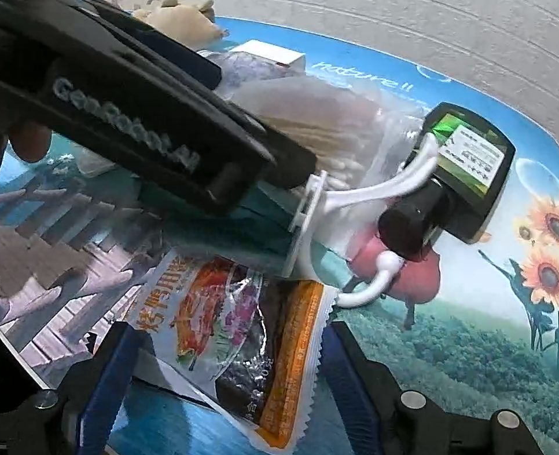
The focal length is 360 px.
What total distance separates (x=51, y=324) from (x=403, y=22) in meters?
0.713

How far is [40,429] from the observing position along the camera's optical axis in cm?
5.3

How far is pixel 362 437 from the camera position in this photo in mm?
74

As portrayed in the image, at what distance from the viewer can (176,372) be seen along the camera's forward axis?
4.33 inches

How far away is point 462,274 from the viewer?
0.147 metres

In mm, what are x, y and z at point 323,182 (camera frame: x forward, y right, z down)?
(142, 18, -18)

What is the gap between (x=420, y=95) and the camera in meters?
0.246

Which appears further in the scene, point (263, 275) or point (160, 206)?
point (160, 206)

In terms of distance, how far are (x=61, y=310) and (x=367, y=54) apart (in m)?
0.302

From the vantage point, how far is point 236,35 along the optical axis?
303 millimetres

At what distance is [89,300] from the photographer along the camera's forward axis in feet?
0.425

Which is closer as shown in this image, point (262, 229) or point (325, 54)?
point (262, 229)

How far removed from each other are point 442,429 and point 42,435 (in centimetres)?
8.7

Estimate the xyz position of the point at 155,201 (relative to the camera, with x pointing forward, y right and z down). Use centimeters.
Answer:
(16.0, -5.8, -1.3)

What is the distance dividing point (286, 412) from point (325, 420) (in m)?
0.014

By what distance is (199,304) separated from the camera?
124mm

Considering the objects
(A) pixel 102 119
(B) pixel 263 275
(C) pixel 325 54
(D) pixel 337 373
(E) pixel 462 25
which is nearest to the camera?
(A) pixel 102 119

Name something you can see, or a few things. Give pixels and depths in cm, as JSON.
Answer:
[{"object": "white hook", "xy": [387, 188], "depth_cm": 14.3}, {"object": "printed bench", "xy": [455, 368], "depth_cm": 12.0}, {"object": "orange snack packet", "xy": [241, 339], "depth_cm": 11.5}, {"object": "black bottle", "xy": [455, 172], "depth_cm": 15.7}]
